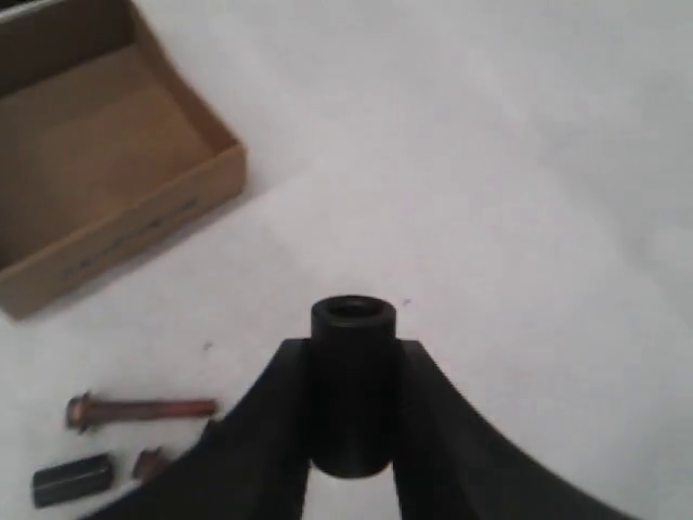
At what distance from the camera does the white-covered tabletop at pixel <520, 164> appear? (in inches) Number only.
16.0
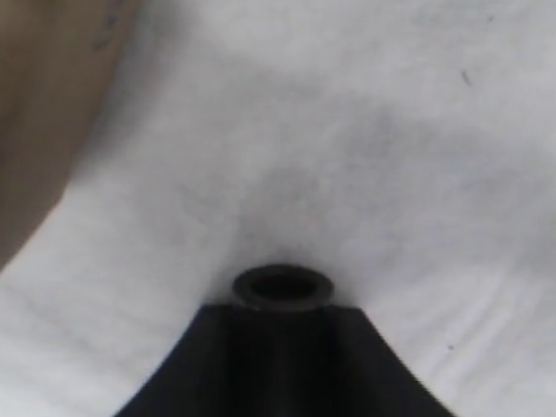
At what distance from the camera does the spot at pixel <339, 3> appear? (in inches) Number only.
4.1
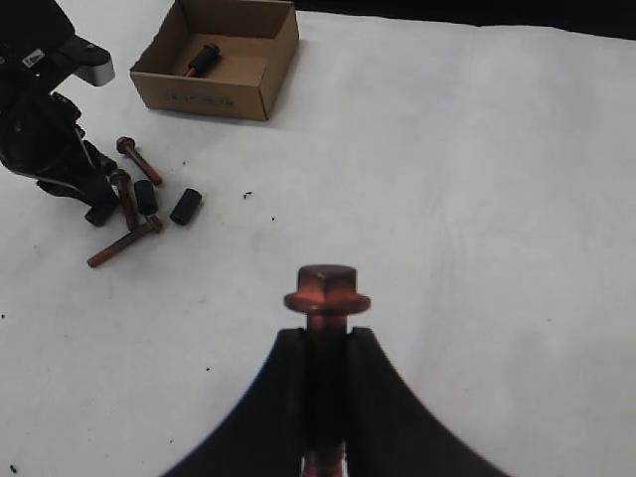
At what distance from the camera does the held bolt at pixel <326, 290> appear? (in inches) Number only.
4.1
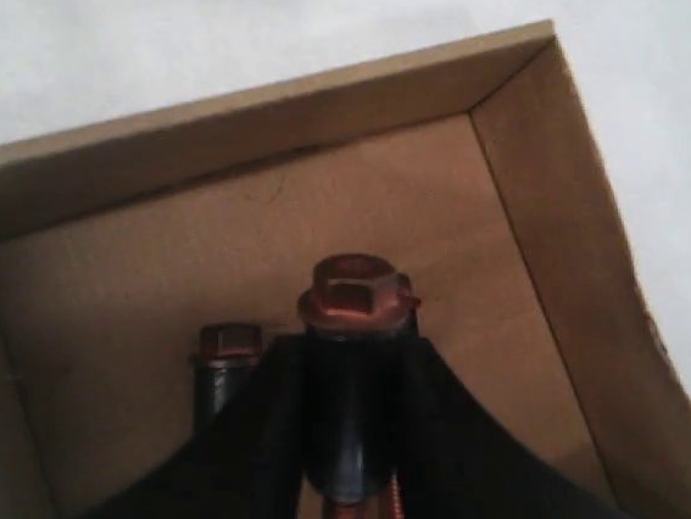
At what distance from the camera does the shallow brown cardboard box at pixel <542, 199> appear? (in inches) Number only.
7.3
